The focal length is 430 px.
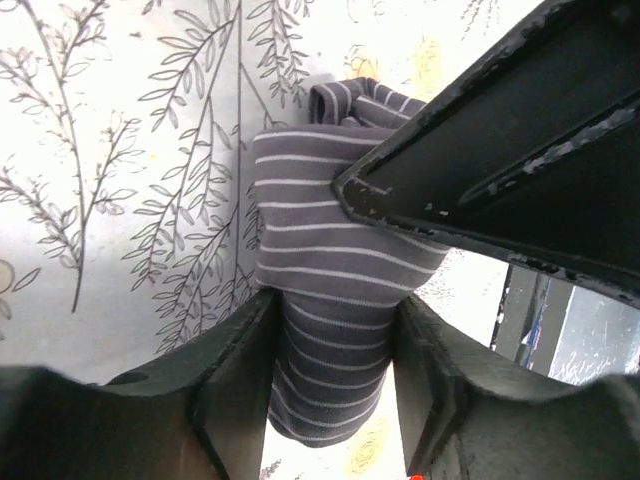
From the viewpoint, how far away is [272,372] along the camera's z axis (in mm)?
127

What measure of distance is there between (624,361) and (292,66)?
69.5cm

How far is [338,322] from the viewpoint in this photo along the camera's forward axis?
12.5cm

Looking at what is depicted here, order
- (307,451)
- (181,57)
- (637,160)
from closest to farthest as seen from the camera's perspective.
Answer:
(637,160) < (181,57) < (307,451)

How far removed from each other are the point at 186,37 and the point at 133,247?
2.30 inches

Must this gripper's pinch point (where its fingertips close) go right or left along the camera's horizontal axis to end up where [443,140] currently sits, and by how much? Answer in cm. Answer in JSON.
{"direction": "right", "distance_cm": 2.1}

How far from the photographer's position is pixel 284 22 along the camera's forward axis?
5.22 inches

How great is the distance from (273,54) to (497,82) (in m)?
0.07

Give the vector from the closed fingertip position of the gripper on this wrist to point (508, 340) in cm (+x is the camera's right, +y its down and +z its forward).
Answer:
(13.2, 5.3, 15.7)

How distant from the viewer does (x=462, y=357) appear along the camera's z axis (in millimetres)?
82

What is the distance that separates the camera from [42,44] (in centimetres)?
9.8

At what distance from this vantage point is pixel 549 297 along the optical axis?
33.0cm

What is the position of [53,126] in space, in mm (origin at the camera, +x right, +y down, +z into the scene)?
(-62, -26, 103)

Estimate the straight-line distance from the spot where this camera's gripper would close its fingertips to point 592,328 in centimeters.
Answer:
41.6

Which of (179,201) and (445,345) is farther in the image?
(179,201)

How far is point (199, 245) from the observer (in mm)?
134

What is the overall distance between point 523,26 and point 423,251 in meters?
0.06

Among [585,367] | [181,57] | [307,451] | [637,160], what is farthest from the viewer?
[585,367]

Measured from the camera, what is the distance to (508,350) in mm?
311

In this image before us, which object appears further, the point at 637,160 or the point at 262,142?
the point at 262,142

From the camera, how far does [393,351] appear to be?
14.0 centimetres

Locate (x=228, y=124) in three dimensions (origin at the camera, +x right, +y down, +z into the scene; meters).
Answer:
(-0.027, -0.034, 0.130)

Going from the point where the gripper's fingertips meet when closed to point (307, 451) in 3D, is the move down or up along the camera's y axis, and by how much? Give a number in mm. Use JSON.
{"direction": "down", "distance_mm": 76}

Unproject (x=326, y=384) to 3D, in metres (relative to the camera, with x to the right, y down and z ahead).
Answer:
(0.002, 0.044, 0.132)

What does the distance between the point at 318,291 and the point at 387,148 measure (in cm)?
4.5

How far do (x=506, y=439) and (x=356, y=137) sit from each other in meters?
0.09

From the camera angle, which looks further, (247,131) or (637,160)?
(247,131)
